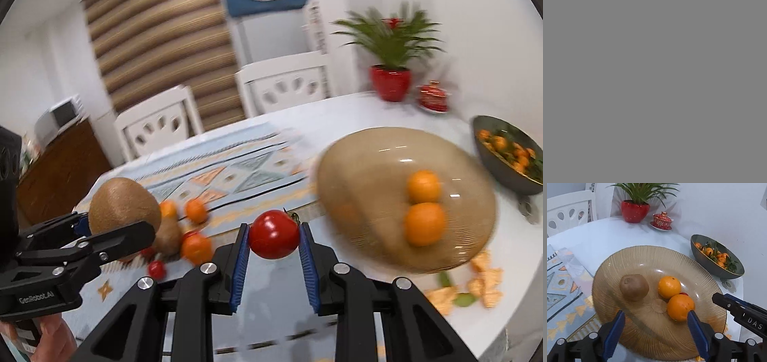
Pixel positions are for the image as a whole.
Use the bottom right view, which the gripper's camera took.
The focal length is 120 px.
sensor-to-point at <734, 203> distance ... 40.6 cm.
farther object (the point at <578, 280> | the point at <723, 294>) ... The point at <723, 294>.
the point at <623, 192> z distance from camera ... 56.9 cm.
the point at <754, 255> depth ... 45.1 cm.
nearer to lens (the point at <653, 240> / the point at <735, 340>) ... The point at <735, 340>.
measured distance the point at <653, 240> to the point at <734, 203> ... 44.0 cm.
distance between the point at <735, 340> and the point at <754, 255> ... 44.2 cm.
